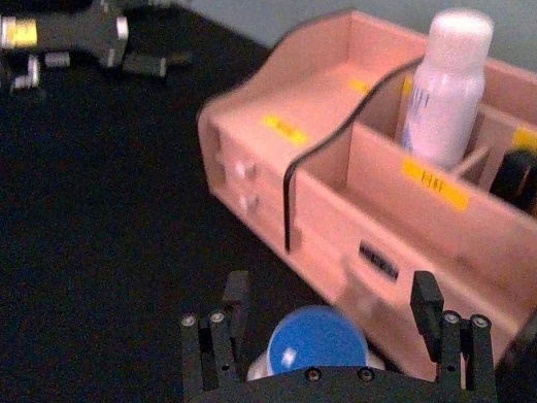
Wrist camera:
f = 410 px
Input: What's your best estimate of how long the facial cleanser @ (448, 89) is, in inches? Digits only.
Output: 3.8
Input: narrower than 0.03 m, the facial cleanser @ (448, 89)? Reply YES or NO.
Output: NO
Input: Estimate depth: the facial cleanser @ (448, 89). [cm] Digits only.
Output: 24.3
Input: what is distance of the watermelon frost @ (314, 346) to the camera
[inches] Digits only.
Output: 8.6
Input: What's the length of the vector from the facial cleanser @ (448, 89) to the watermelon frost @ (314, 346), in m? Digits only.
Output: 0.166
